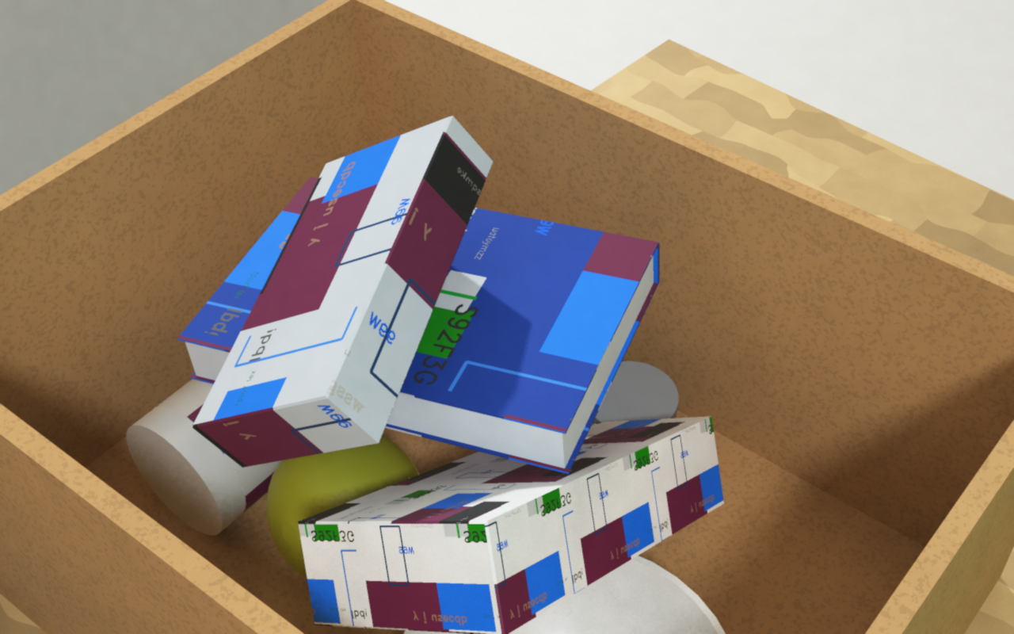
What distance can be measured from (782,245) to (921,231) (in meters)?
0.26

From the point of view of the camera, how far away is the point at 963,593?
514 mm

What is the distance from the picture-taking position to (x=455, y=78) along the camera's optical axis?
2.172 feet

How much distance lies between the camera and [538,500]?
1.566ft

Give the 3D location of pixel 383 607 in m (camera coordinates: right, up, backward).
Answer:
(-0.045, -0.105, -0.481)

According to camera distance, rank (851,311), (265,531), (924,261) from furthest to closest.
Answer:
(265,531) > (851,311) > (924,261)

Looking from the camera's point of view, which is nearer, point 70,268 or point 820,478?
point 70,268

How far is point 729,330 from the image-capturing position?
637 millimetres

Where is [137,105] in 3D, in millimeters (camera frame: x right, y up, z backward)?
(-299, 171, -1070)

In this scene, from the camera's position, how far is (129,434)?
628mm

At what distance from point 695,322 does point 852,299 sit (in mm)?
95

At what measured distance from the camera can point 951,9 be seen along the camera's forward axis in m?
2.25

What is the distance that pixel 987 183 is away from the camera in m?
1.91

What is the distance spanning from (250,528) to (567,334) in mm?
209

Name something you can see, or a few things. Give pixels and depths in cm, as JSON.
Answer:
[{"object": "box", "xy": [507, 531], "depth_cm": 46.0}]

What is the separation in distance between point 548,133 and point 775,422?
18.0cm

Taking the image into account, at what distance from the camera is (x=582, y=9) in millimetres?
2256

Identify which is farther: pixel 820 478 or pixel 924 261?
pixel 820 478
